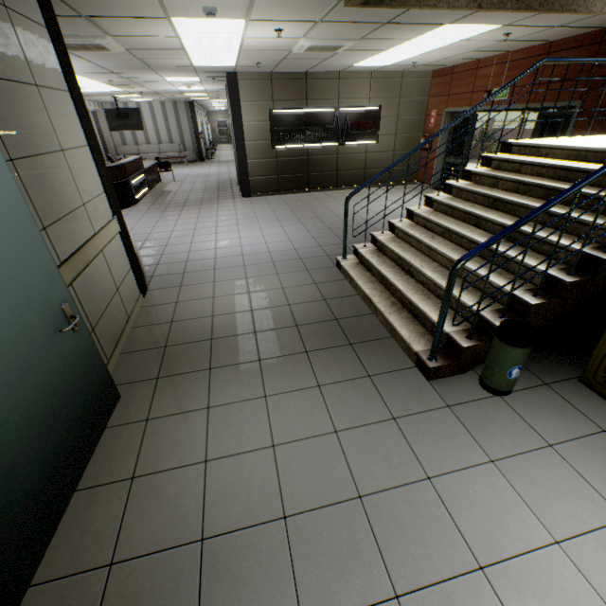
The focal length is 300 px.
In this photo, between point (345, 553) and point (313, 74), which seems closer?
point (345, 553)

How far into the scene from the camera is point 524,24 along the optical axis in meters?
4.70

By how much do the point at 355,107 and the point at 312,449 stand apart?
1008 centimetres

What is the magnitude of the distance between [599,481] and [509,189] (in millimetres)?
3406

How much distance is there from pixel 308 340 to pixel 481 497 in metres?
2.00

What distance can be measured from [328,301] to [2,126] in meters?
3.37

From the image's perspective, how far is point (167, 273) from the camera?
5.08 meters

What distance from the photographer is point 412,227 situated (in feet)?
14.8

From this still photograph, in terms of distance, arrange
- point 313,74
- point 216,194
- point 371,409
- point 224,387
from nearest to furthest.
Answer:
1. point 371,409
2. point 224,387
3. point 313,74
4. point 216,194

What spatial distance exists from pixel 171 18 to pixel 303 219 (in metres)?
4.34

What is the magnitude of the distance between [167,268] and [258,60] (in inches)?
204

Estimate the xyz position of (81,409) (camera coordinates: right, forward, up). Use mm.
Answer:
(-1600, 2193, -771)

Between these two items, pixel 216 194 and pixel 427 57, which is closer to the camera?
pixel 427 57

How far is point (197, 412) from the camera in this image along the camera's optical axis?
2609 mm

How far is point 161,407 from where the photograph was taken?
2.67 metres

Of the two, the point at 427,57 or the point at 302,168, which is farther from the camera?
the point at 302,168

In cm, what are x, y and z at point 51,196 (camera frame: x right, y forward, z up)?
(-209, 252, 89)

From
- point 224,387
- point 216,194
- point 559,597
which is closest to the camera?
point 559,597

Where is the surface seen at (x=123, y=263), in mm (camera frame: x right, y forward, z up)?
(-2273, 3838, 498)

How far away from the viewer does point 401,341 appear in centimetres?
322

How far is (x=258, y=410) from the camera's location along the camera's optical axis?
2.61 m

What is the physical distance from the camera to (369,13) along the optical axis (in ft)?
13.0

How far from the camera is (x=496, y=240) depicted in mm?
2283
